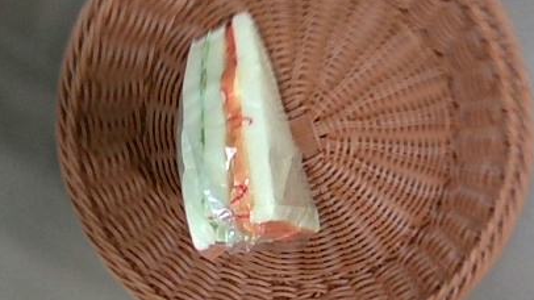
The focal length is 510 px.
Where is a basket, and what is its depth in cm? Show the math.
Location: (420, 111)
Opposite edges: (57, 125), (533, 125)
Span in the image = 533 - 57 = 476 px
Real span ≈ 29.2 cm
Depth = focal length · real span / span in the image = 510 · 29.2 / 476 = 31.3 cm
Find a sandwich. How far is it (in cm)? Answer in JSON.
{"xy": [241, 145], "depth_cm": 26.6}
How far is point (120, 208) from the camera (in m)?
0.348
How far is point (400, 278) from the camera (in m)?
0.354
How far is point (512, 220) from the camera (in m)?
0.313
